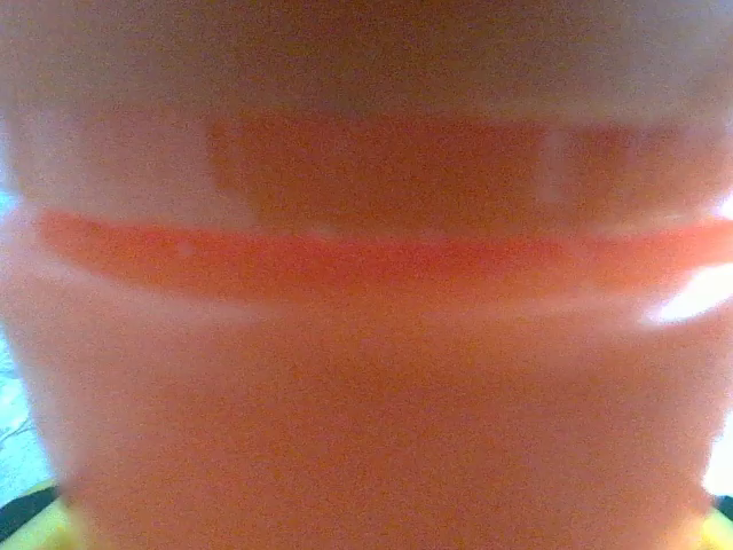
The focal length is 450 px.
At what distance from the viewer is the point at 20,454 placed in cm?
30.9

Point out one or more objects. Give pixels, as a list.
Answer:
- orange bottle (367, 401)
